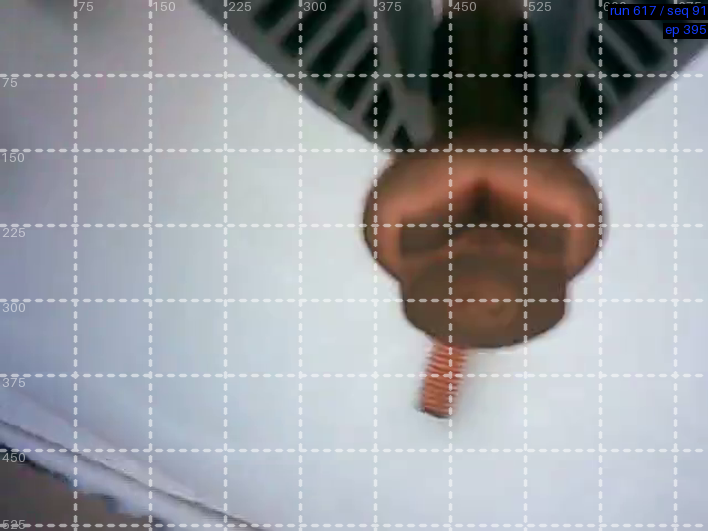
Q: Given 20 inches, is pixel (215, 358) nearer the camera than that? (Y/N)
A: Y
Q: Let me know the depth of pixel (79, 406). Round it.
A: 10 inches
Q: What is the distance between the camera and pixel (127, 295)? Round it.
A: 10 inches
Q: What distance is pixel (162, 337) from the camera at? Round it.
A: 10 inches
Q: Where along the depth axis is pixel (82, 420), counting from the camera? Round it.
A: 10 inches
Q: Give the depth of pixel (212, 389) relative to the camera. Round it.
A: 11 inches
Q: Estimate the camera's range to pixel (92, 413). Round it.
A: 10 inches
